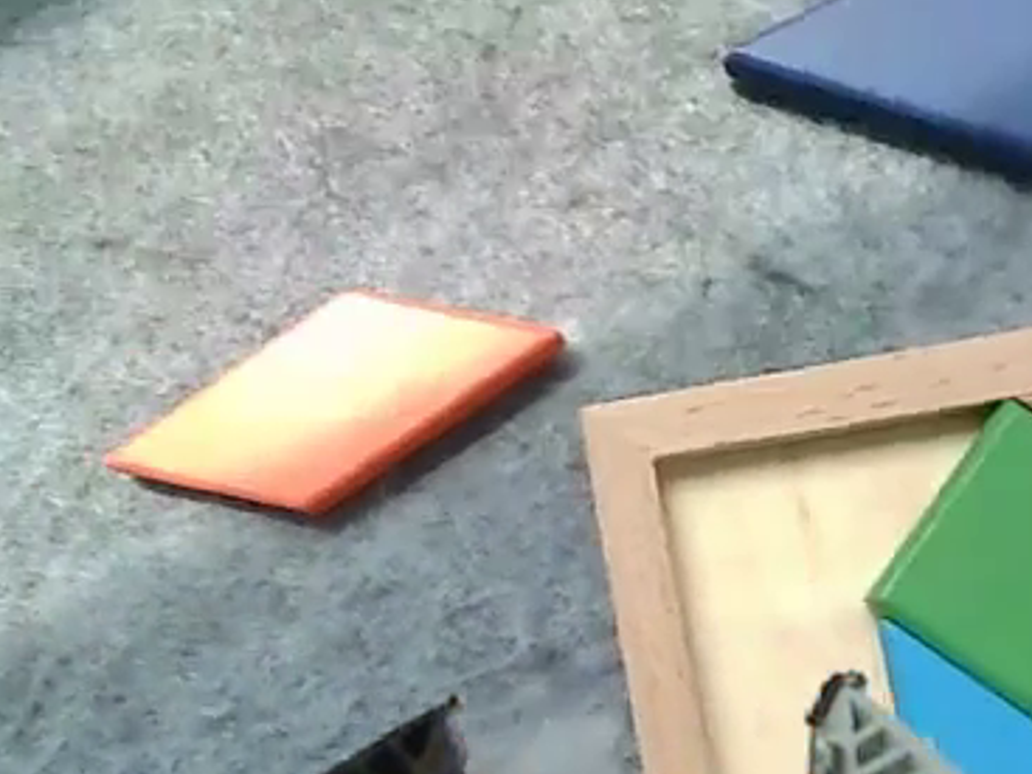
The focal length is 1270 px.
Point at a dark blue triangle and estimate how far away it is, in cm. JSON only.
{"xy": [957, 52], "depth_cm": 18.3}
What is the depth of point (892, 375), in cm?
18.1
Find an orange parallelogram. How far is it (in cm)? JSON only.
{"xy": [341, 395], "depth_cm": 19.3}
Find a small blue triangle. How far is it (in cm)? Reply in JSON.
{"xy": [985, 736], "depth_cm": 17.6}
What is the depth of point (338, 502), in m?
0.202
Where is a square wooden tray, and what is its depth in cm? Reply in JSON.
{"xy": [645, 589], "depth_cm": 18.5}
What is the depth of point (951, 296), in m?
0.190
